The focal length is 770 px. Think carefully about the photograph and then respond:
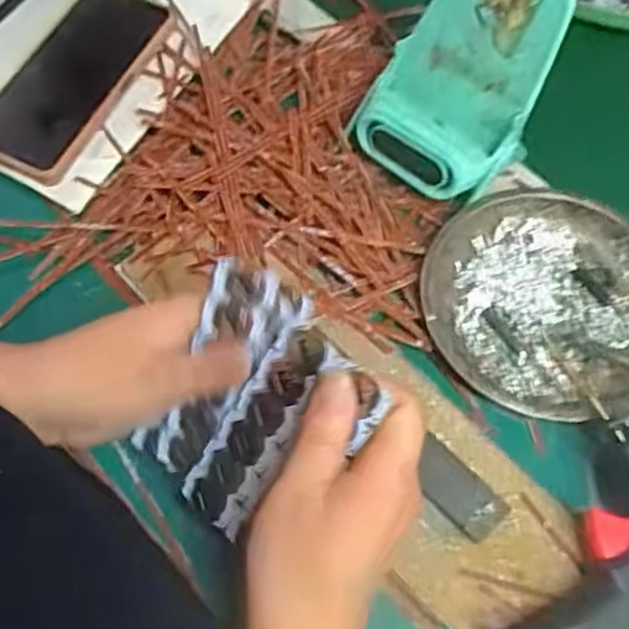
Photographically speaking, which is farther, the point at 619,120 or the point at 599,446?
the point at 619,120

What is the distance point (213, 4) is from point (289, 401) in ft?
1.15

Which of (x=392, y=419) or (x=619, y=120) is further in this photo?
(x=619, y=120)

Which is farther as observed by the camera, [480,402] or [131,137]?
[131,137]

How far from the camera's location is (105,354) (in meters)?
0.35

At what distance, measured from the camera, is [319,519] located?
31.1cm

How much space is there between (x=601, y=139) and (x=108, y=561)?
745mm

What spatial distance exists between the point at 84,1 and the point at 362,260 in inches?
11.91

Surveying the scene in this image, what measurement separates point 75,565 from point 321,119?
32.9 centimetres

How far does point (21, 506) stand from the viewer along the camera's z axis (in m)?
0.32

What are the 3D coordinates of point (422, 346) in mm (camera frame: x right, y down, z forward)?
(62, 19, 458)

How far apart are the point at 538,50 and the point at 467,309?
0.15m

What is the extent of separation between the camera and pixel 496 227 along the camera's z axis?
49.7 centimetres

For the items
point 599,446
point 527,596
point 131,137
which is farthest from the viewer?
point 131,137

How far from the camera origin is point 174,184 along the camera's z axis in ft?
1.61

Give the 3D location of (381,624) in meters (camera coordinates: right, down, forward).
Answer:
(0.034, 0.161, 0.403)

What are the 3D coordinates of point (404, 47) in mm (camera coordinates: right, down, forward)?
(55, -166, 488)

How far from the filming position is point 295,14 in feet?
1.89

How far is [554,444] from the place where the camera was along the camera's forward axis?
0.46 m

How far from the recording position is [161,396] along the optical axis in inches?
13.50

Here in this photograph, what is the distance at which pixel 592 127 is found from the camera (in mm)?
874

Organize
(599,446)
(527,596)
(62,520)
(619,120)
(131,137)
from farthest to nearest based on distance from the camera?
(619,120)
(131,137)
(599,446)
(527,596)
(62,520)

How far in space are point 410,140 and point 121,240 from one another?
0.19m
